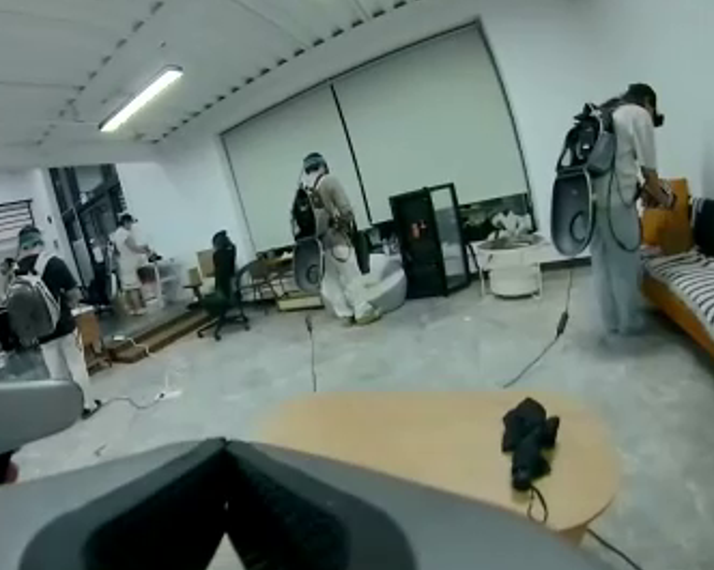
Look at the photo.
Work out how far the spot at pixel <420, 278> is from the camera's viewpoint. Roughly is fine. Approximately 3.3 m.
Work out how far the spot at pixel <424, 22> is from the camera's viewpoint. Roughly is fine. Approximately 2.9 m.
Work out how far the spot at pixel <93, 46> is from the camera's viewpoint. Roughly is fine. Approximately 1.6 m.
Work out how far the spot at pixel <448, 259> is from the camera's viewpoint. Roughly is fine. Approximately 3.3 m.
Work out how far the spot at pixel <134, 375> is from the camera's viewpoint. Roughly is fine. Approximately 2.5 m.
